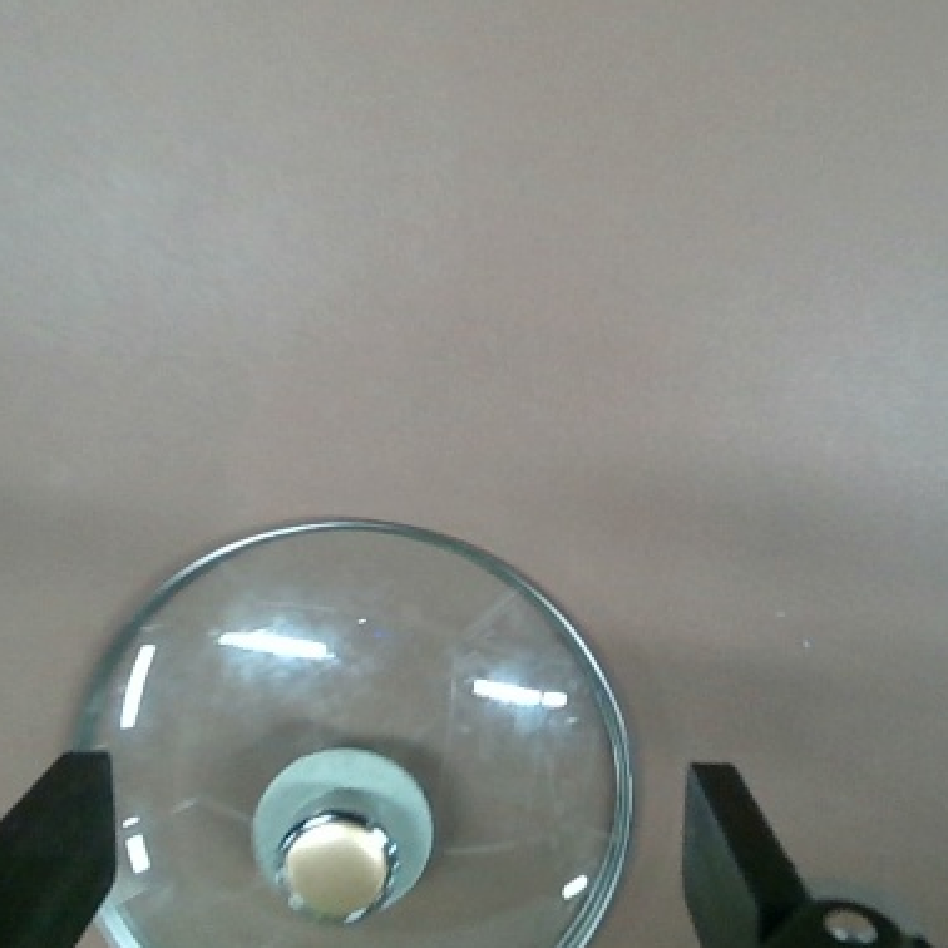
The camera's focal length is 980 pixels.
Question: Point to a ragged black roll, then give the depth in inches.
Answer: The camera can't see the ragged black roll from here.

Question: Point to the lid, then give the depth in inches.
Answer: <352, 776>, 15 in

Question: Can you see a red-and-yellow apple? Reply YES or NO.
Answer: NO

